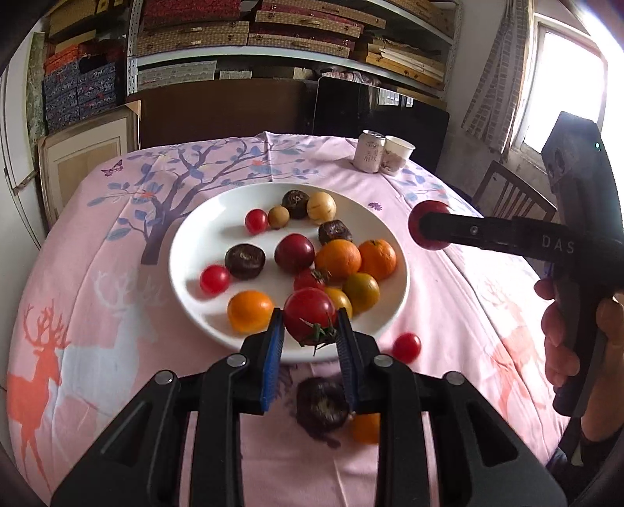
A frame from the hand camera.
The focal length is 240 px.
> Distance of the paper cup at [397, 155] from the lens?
Somewhere near 49.0cm.
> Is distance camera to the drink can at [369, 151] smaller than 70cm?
yes
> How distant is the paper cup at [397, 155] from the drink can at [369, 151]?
7.0cm or so.
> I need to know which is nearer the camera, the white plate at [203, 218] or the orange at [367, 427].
The orange is nearer.
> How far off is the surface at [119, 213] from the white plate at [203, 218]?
It's about 17.6cm.
